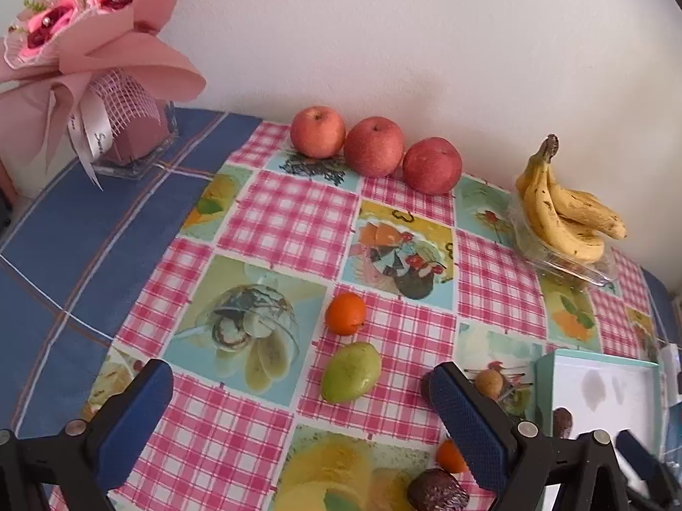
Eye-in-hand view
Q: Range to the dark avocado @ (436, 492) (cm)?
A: 15.9 centimetres
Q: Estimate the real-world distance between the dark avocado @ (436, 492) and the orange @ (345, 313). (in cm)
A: 15.5 centimetres
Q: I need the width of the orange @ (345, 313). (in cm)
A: 3.2 centimetres
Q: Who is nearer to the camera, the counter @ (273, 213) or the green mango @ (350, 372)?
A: The green mango
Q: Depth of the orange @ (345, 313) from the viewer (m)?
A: 0.234 metres
